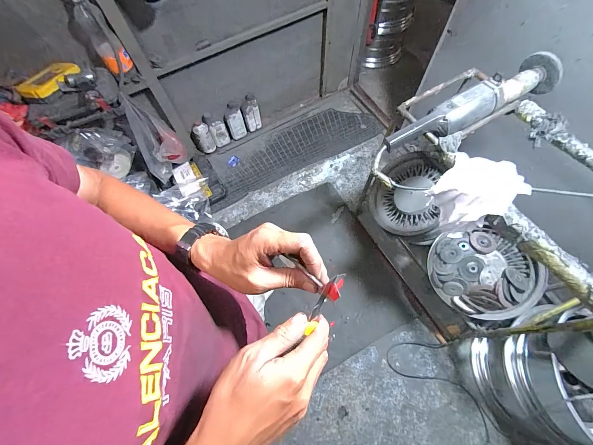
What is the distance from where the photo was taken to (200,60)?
3.798ft

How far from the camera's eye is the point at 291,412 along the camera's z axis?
238 mm

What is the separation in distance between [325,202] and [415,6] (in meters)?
1.232

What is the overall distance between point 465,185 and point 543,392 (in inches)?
28.04

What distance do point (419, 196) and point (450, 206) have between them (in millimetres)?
356

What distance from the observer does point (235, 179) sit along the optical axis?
149.5 centimetres

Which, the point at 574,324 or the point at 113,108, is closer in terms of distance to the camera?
the point at 574,324

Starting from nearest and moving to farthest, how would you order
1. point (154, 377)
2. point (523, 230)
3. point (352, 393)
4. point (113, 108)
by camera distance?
point (154, 377) → point (523, 230) → point (113, 108) → point (352, 393)

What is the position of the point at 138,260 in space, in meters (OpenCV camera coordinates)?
(-0.151, 0.036, 0.258)

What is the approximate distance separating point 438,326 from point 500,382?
0.858 ft

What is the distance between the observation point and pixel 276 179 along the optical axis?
1.497m

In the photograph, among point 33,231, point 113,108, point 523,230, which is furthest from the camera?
point 113,108

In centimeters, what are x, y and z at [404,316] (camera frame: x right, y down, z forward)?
(47.5, 41.2, 118.1)

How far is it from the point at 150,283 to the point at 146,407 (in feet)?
0.338

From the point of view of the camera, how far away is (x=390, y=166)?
1190 mm

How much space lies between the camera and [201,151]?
1461 millimetres

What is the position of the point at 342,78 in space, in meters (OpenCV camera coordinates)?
(0.275, -0.861, 1.613)

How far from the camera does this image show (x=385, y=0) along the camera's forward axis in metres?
1.455

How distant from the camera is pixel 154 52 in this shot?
1.046 meters

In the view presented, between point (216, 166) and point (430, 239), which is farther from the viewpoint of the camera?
point (216, 166)

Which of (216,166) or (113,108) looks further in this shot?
(216,166)

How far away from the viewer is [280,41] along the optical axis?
1285 millimetres

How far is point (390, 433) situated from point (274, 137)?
148.7 cm
